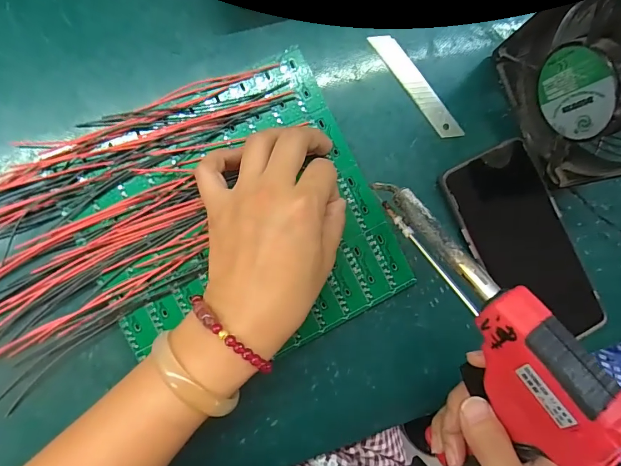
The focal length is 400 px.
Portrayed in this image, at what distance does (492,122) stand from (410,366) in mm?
205

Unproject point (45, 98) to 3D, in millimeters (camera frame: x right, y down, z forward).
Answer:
(-183, -93, 285)

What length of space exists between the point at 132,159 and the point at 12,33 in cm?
11.8

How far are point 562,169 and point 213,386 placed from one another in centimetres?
28.4

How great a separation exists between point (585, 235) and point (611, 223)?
0.024 metres

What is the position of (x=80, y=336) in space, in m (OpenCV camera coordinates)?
(-0.156, 0.071, 0.279)

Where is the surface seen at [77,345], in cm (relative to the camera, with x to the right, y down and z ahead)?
(-15.9, 7.7, 28.0)

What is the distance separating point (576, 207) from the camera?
0.318 m

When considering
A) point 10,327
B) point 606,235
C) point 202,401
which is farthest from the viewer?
point 606,235

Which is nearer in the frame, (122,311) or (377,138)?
(122,311)

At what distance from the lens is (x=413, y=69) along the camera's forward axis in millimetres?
307

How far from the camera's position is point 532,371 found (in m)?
0.199

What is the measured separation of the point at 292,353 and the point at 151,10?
0.873 feet

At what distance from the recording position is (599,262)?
32.2 centimetres

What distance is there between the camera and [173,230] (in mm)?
285

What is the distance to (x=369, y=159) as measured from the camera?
1.006 feet

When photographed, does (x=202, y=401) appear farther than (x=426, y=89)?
No

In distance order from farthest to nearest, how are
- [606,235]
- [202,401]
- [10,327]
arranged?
[606,235]
[10,327]
[202,401]

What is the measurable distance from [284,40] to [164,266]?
0.186 meters

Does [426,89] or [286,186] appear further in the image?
[426,89]

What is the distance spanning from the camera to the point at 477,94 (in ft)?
1.050

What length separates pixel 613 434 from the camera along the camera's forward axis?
174 millimetres

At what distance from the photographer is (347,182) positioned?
300 mm
